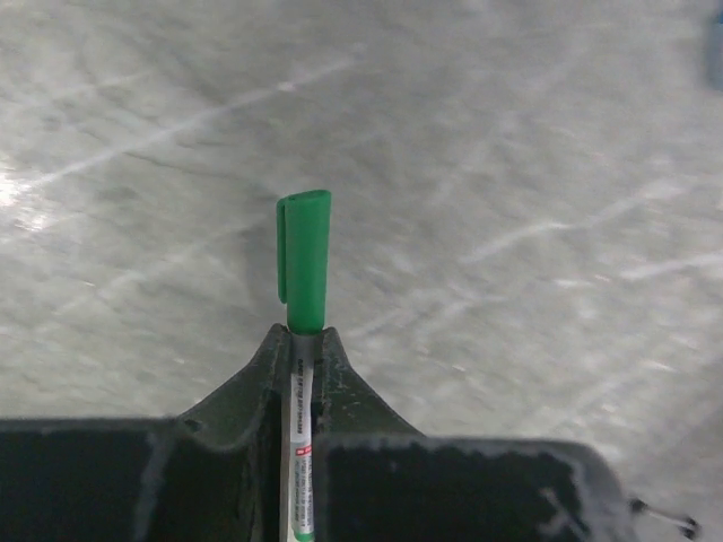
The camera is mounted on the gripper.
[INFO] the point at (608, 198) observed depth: 9 inches
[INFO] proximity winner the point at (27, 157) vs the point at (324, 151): the point at (27, 157)
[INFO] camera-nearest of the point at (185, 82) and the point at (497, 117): the point at (185, 82)
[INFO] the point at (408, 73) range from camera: 6 inches
